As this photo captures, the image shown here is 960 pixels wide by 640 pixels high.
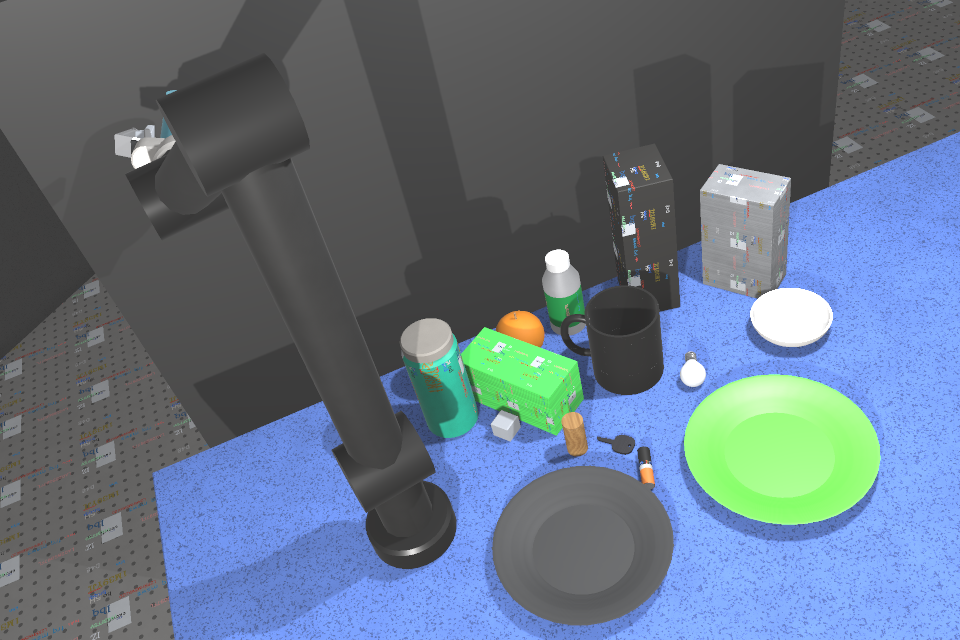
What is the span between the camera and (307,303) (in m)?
0.731

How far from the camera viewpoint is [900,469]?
95.6cm

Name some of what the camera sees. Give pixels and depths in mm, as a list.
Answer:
- box [522,379]: 1057 mm
- plate [782,449]: 998 mm

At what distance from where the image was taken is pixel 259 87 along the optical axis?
61.4 centimetres

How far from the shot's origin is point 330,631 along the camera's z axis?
952 mm

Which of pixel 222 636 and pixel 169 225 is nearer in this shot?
pixel 169 225

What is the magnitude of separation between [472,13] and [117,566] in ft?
5.459

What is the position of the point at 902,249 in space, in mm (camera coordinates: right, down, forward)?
(557, -93, 1185)

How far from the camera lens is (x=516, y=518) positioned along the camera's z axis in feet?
3.246

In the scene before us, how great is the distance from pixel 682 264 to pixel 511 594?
54.5 cm

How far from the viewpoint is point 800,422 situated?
1.018 metres

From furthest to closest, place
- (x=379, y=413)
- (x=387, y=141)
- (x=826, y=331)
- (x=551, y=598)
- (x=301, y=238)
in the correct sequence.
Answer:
(x=387, y=141), (x=826, y=331), (x=551, y=598), (x=379, y=413), (x=301, y=238)

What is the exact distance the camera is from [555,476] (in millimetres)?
1014

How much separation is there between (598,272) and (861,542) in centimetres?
89.5

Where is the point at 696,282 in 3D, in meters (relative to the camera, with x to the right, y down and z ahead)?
(0.293, -0.051, 1.217)

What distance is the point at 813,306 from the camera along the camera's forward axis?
44.29 inches

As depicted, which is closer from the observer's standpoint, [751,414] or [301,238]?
[301,238]

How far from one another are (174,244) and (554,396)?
670mm
